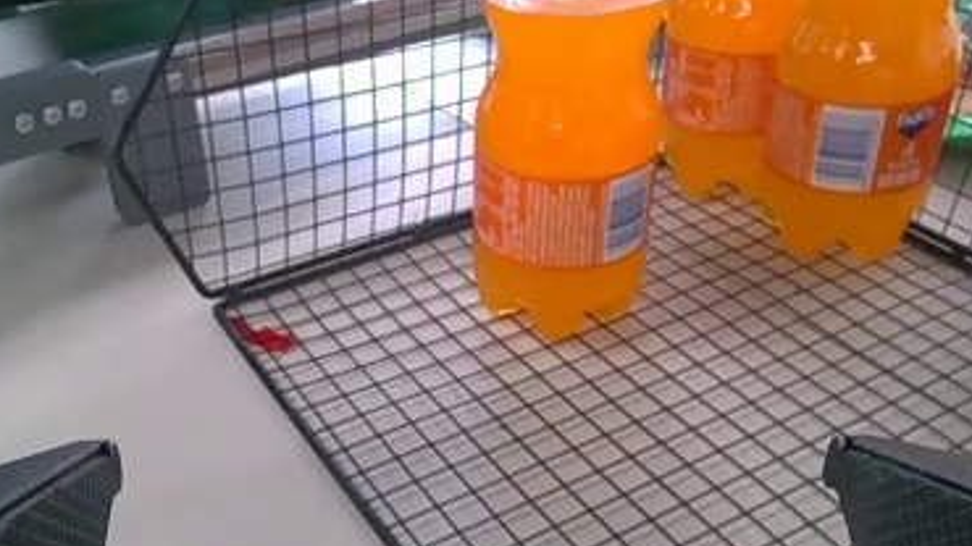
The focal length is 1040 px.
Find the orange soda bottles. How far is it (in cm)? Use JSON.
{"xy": [568, 116], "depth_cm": 32.4}
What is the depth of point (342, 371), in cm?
37.9
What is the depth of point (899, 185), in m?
0.382
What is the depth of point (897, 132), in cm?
36.8
